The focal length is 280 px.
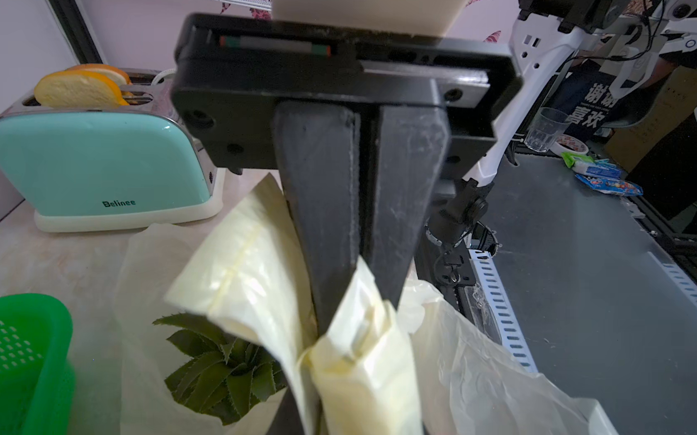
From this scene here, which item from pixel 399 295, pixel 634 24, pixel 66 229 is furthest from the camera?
pixel 634 24

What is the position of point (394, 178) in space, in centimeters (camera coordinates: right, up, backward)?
(1.1, 0.9, -6.9)

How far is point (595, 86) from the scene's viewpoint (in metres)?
0.703

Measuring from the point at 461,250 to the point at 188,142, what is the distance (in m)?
0.481

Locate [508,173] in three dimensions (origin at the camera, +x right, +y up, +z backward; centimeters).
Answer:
(38.9, 10.1, -67.9)

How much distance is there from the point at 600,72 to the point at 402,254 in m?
0.934

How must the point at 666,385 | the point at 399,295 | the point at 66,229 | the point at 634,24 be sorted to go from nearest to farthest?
the point at 399,295
the point at 666,385
the point at 66,229
the point at 634,24

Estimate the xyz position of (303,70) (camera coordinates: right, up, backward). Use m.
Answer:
(-0.012, 0.036, -0.070)

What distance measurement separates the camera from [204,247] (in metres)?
0.063

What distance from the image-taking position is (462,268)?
483mm

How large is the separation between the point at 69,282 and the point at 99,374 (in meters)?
0.154

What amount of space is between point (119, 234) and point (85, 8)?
46.9cm

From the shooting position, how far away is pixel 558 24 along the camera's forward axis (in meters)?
0.268

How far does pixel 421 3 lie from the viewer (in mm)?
68

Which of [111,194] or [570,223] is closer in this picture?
[111,194]

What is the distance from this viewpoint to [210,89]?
6.5cm

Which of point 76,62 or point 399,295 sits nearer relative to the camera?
point 399,295

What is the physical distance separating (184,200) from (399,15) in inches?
18.96

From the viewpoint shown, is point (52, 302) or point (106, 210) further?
point (106, 210)

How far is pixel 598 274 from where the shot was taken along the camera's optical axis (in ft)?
1.654

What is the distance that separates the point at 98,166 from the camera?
0.386 metres

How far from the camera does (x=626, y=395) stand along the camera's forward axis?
0.384m

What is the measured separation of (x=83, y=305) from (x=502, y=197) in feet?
2.489
